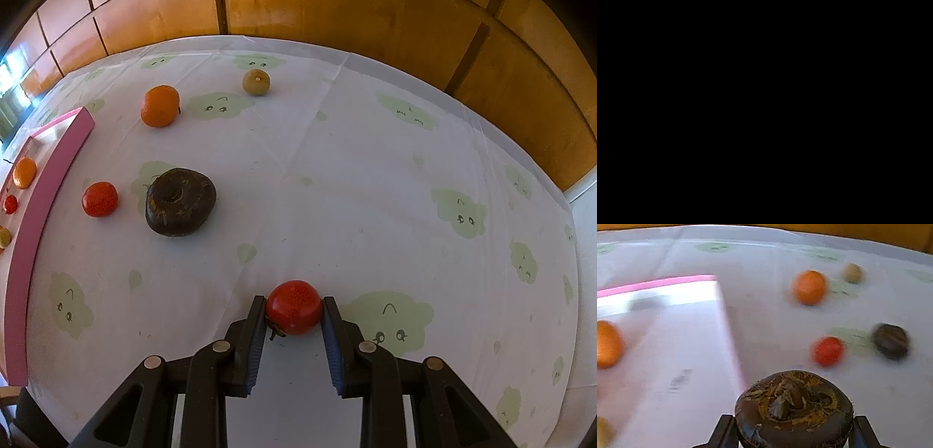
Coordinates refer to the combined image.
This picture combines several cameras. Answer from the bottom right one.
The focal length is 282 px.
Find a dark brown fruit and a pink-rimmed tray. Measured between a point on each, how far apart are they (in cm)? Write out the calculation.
Dark brown fruit: pixel (793, 424), depth ≈ 9.9 cm
Pink-rimmed tray: pixel (629, 291), depth ≈ 25.1 cm
Offset in the image plane ≈ 18.8 cm
Depth offset = 25.1 − 9.9 = 15.2 cm
Straight-line distance = √(offset in the image plane² + depth offset²) = √(18.8² + 15.2²) = 24.2 cm
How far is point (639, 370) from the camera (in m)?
0.210
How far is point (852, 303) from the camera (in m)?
0.336
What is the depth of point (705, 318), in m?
0.265
